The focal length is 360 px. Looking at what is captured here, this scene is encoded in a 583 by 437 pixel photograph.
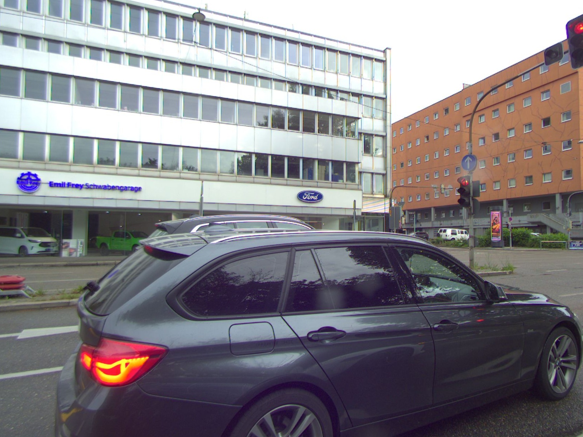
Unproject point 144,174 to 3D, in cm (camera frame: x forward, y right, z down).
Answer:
(2326, -933, -272)

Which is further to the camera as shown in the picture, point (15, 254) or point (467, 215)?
point (467, 215)

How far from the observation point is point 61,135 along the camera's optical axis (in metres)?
24.0

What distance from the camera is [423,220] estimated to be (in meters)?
75.5

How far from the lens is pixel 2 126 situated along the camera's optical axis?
68.7ft

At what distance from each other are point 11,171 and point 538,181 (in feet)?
203

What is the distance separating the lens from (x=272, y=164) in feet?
102

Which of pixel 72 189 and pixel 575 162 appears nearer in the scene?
pixel 72 189

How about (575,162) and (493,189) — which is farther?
(493,189)

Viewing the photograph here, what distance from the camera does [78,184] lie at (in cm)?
2188

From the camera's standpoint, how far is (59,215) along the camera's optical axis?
34386 millimetres

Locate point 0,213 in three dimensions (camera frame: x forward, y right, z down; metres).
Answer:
(28.53, -22.49, -0.36)

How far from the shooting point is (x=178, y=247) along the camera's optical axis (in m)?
2.01

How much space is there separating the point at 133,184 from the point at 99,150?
296 inches

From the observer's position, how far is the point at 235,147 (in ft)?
83.5

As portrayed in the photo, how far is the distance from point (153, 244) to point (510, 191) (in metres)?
66.2

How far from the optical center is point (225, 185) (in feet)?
82.1

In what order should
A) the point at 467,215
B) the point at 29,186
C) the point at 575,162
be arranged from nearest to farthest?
the point at 29,186, the point at 575,162, the point at 467,215

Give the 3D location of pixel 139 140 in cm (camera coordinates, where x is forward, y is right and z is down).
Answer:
(2355, -975, -480)

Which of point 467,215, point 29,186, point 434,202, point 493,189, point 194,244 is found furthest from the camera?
point 434,202

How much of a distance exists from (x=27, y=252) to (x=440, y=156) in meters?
68.9

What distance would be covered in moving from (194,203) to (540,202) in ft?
183

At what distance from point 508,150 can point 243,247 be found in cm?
6703
